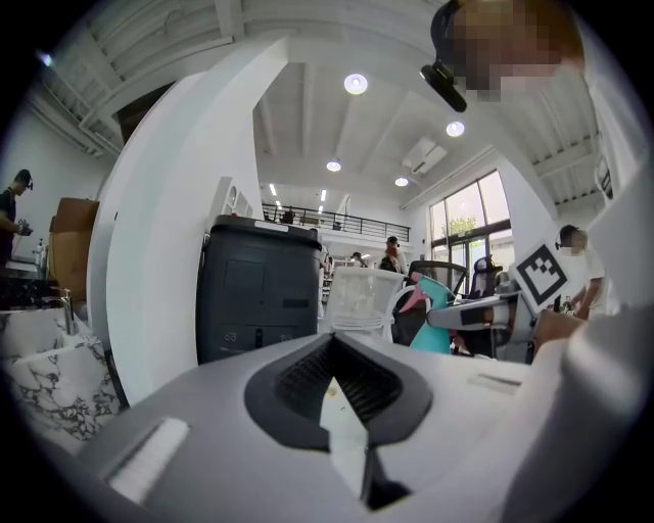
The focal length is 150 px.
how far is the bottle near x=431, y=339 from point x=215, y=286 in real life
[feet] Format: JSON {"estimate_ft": 2.2}
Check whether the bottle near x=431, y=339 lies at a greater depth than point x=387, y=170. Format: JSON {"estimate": false}
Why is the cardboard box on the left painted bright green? The cardboard box on the left is actually brown, not green.
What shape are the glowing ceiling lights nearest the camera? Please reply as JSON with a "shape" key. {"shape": "round"}
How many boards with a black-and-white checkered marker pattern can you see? There is one board with that pattern, on the right side.
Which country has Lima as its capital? Peru
